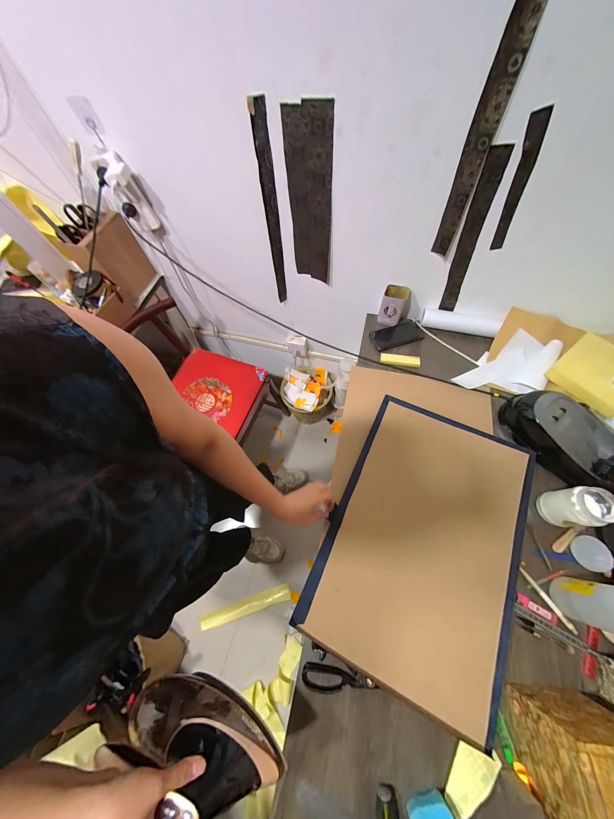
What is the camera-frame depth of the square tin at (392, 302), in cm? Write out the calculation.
Opposite edges: (400, 285), (389, 326)
Actual size across the view ≈ 13.8 cm
Size in pixels = √((400 - 389)² + (326 - 285)²) = 42 px
Focal length ≈ 260 px
Depth = focal length · actual size / size in pixels = 260 · 13.8 / 42 = 85.4 cm
